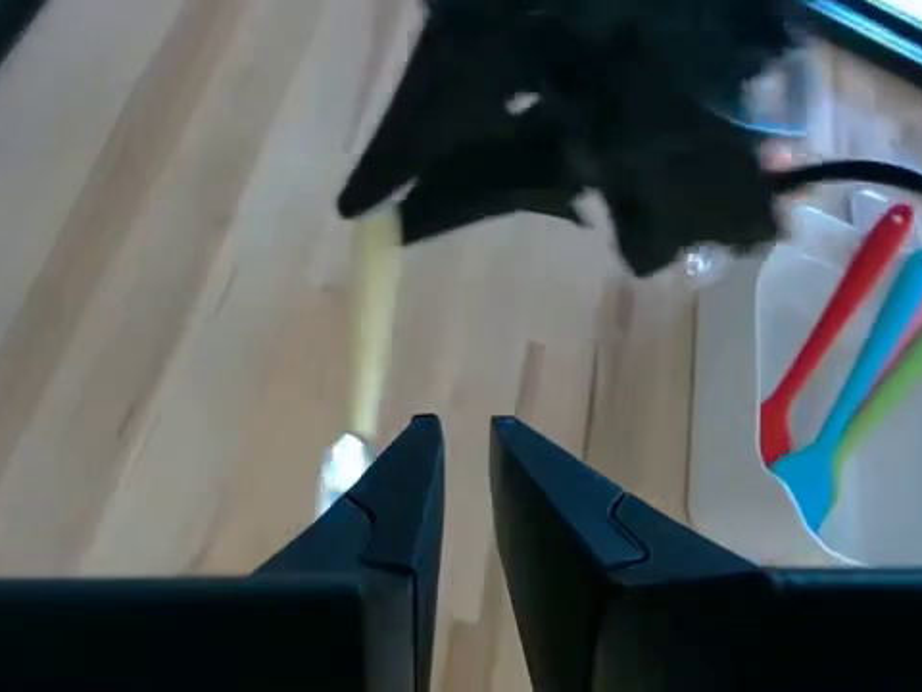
- Between the blue utensil at (803, 469) and the image centre, which has the smaller pixel x-coordinate, the centre or the object?
= the centre
- Which direction, as seen by the camera, would carry the red utensil at (890, 231) away from the cream knife handle at (377, 229) rather than toward it: right or left?
= right
- After a 180-degree roll of the camera about its lens axis, is the blue utensil at (803, 469) pictured to the left or right of the cream knife handle at (377, 229)?
= left
- If the picture loses rows of pixels from its top, does the blue utensil at (803, 469) outlast the cream knife handle at (377, 229)?
= yes
